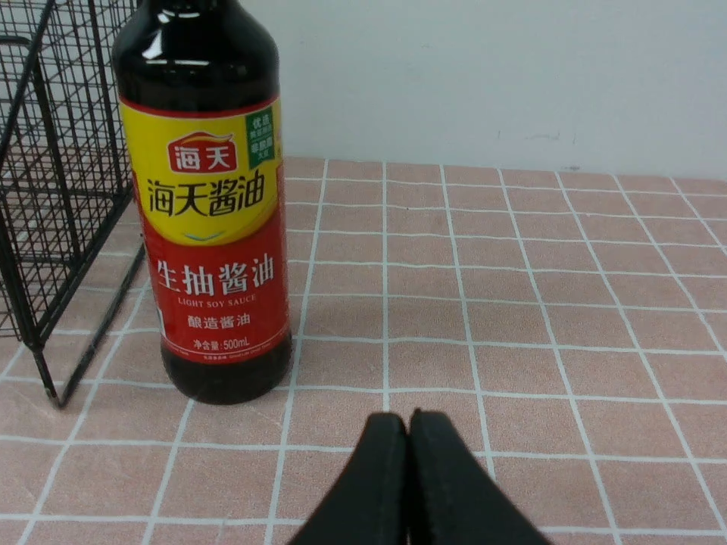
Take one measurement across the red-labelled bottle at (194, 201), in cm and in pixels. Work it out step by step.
Actual size ~ 5.6 cm
Edges: (137, 204), (284, 197)
Size in the image = sqrt((284 - 137)**2 + (204 - 197)**2) = 147 px
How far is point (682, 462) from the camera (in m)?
0.322
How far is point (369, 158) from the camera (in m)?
0.568
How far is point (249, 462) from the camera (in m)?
0.305
